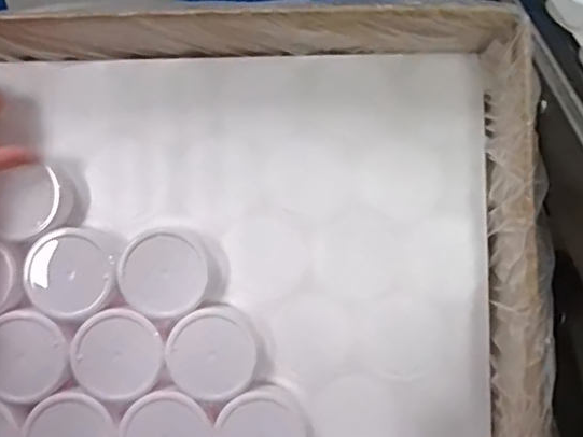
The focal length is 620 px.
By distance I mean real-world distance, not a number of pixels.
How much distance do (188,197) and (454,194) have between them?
231 millimetres

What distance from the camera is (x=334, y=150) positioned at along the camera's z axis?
54.0 cm

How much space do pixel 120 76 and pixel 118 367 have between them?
0.251 m

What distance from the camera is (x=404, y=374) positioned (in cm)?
53.2

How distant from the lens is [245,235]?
0.540 meters

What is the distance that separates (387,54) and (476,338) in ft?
0.842

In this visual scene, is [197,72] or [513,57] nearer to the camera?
[513,57]

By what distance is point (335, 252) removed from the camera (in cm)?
53.9

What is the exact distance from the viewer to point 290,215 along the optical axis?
21.27 inches

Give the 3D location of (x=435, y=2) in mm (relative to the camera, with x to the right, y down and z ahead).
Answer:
(107, -160, 462)

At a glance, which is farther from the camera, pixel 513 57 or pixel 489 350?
pixel 489 350

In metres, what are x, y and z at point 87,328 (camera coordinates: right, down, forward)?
(-0.169, 0.092, 0.505)

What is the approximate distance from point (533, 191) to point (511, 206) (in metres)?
0.025

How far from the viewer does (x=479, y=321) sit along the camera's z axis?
0.528 meters

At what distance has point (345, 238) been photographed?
1.767ft

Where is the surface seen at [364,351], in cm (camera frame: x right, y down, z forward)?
(6.3, 11.5, 53.5)

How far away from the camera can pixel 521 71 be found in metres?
0.461

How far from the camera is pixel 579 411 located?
2.911ft

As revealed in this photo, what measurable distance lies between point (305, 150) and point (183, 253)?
0.458 feet

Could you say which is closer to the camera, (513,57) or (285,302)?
(513,57)

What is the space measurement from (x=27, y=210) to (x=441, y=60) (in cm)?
37.5
